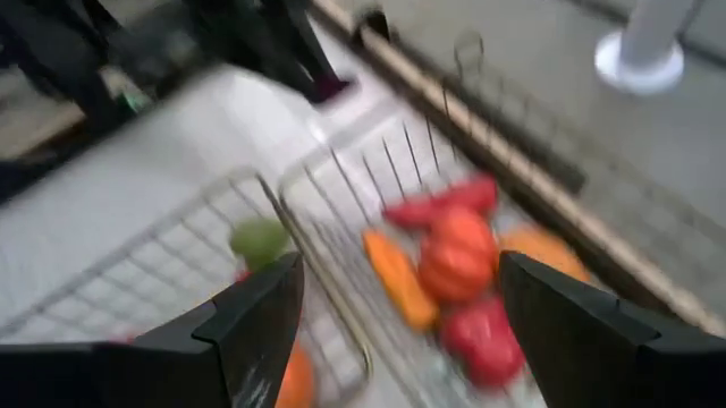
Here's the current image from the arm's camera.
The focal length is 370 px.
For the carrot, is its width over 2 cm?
yes
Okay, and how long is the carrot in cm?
The real-world length of the carrot comes to approximately 11.5 cm.
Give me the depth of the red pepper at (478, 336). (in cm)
The range from the camera to the red pepper at (478, 336) is 29.5 cm.
